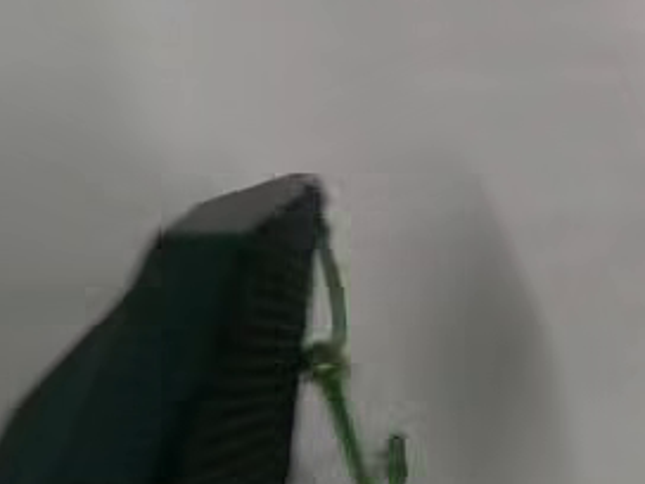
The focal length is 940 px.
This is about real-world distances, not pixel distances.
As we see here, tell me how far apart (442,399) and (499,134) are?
2.00 inches

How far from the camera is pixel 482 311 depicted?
142mm

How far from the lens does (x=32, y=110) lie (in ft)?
0.387

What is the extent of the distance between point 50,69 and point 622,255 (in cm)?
10.0

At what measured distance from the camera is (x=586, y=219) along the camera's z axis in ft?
0.534

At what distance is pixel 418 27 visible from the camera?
0.159 meters

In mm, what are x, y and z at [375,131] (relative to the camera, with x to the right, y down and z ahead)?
(8, -17, 144)

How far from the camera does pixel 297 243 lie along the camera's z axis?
0.335 feet

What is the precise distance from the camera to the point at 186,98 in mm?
129

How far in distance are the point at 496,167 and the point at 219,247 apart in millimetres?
85

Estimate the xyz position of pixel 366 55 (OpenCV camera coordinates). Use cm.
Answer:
(0.7, -3.0, 15.0)

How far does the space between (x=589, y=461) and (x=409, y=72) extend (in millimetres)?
68

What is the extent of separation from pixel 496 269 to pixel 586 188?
0.103 ft

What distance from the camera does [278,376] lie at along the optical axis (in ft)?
0.285

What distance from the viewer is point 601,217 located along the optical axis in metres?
0.165

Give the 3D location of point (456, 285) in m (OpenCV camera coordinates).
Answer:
(0.020, 0.007, 0.141)

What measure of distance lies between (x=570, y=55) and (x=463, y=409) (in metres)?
0.082

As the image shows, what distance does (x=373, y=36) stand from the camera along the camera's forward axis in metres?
0.152
